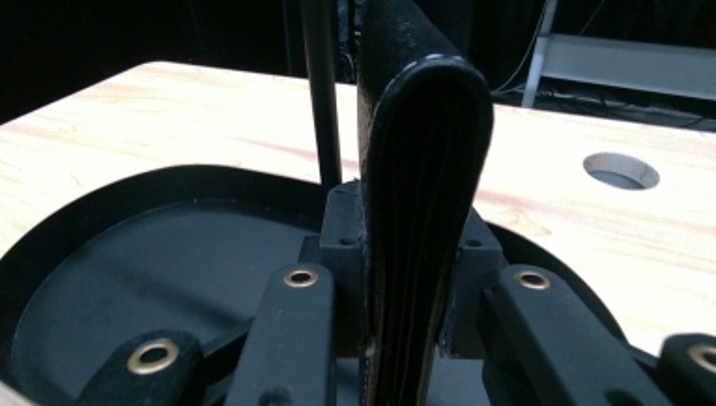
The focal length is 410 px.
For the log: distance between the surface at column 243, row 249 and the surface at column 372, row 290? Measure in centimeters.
18.2
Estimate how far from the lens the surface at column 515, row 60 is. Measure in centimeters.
164.5
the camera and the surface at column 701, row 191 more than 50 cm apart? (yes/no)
No.
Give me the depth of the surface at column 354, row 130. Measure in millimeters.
365
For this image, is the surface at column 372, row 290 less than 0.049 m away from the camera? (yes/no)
No.
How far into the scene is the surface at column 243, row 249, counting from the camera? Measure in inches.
9.6
